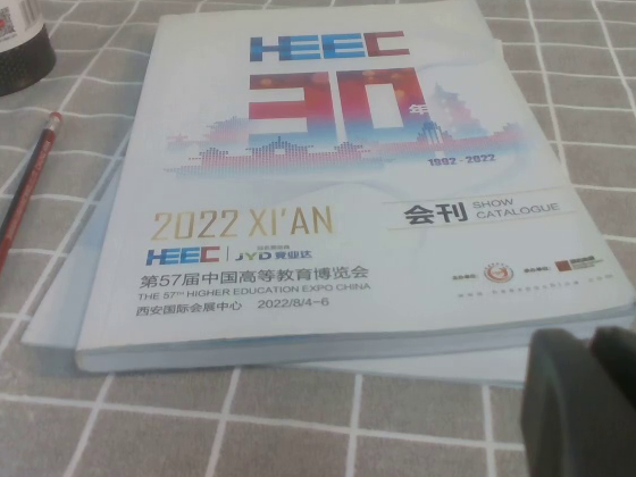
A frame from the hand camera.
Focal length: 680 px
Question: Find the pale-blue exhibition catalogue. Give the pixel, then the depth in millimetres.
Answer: (349, 169), 336 mm

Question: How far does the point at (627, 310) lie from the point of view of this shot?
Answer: The point at (627, 310) sits about 267 mm away.

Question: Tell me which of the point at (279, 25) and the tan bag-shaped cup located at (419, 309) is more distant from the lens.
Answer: I don't see any tan bag-shaped cup in this image.

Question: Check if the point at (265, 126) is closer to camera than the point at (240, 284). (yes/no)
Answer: No.

